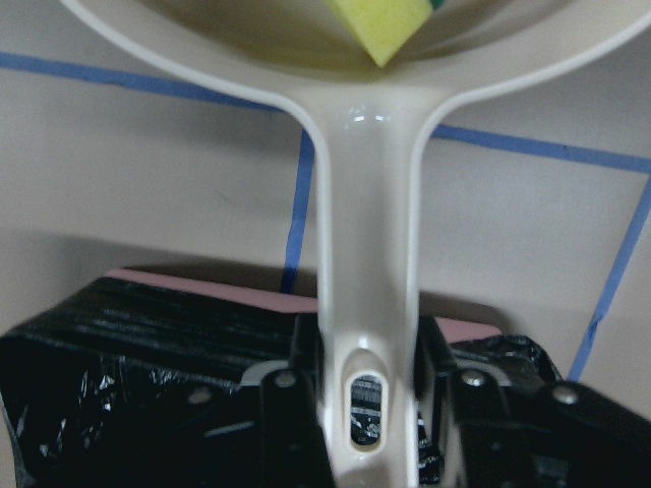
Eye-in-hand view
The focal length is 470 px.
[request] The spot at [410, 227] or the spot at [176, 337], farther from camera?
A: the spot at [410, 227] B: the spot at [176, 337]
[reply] B
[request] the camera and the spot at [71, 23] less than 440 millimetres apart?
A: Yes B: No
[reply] A
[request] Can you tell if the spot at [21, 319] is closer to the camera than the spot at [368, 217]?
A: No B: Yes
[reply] A
